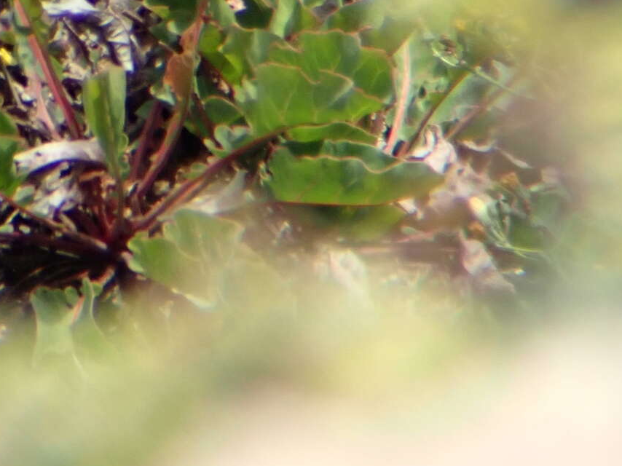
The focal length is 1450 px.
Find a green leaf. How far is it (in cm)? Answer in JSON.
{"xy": [345, 175], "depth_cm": 62.2}
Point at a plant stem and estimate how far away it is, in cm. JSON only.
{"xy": [202, 180], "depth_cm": 68.5}
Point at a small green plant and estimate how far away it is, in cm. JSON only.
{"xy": [193, 38], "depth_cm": 67.3}
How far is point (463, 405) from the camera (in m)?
0.44
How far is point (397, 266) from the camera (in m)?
0.66
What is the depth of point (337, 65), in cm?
64.8
